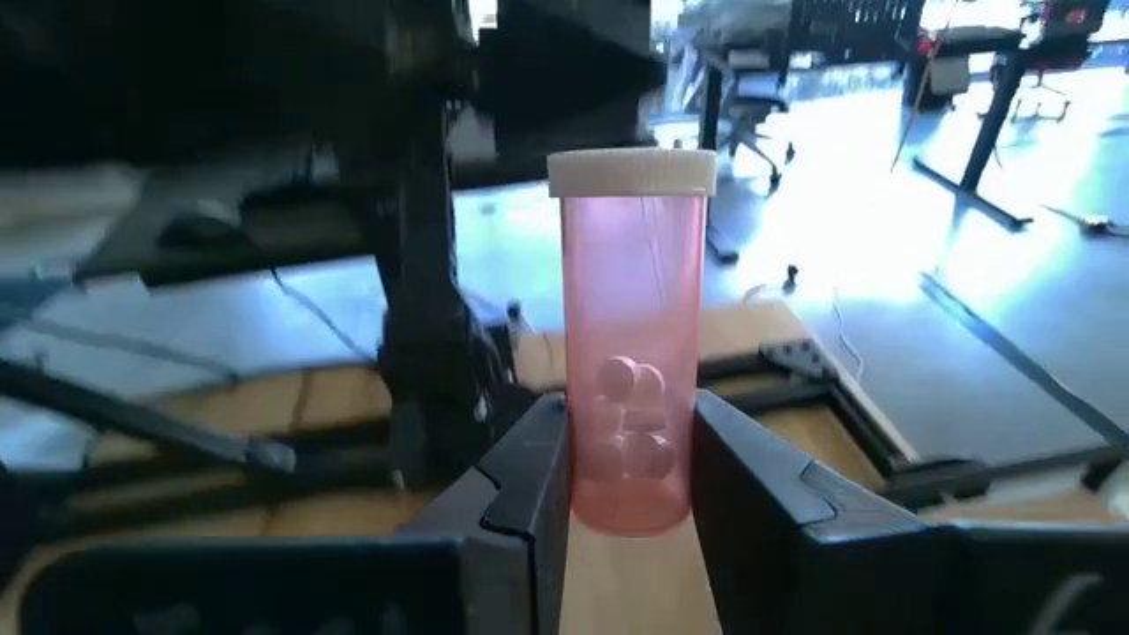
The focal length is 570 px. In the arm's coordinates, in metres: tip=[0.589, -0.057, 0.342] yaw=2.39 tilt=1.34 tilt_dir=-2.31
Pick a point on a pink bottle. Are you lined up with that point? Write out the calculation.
Pink bottle: pixel (630, 415)
Going straight down, the gripper lands at: (631, 413)
Error right in the picture ≈ -0.002 m
Error up in the picture ≈ -0.013 m
Picture right, in the arm's axes = (cos(yaw), sin(yaw)) = (cos(2.39), sin(2.39)) = (-0.731, 0.683)
Picture up, in the arm's axes = (-sin(yaw), cos(yaw)) = (-0.683, -0.731)
Move = error right × picture right + error up × picture up = -0.002 × (-0.731, 0.683) + (-0.013) × (-0.683, -0.731) = (0.010, 0.008) m
Target = tip + move = (0.589, -0.057) + (0.010, 0.008) = (0.599, -0.049) m
Distance to move = √(0.010² + 0.008²) = 0.013 m
Lined up (within 0.02 m)? 0.013 < 0.02, so yes
